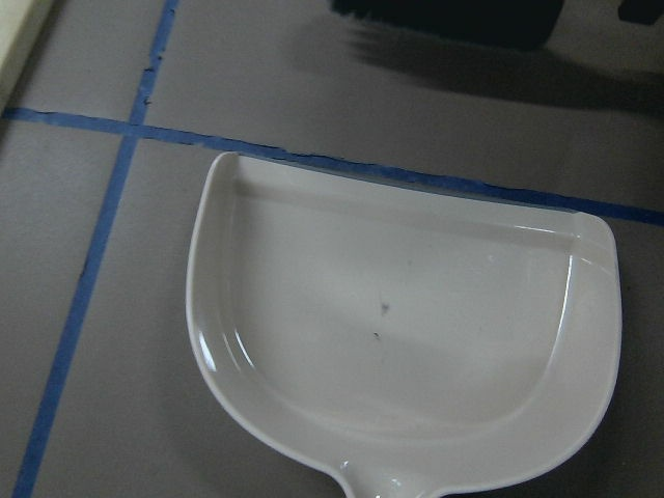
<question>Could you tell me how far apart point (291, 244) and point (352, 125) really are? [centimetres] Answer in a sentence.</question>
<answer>The real-world distance between point (291, 244) and point (352, 125) is approximately 9.4 centimetres.</answer>
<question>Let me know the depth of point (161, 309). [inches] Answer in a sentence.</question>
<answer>Along the camera's viewing axis, point (161, 309) is 11.1 inches out.</answer>
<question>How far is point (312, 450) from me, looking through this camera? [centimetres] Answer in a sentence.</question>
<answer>The distance from the camera to point (312, 450) is 24.4 centimetres.</answer>
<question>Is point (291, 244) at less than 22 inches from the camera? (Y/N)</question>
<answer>Y</answer>
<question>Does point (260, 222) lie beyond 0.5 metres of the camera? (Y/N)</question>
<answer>N</answer>
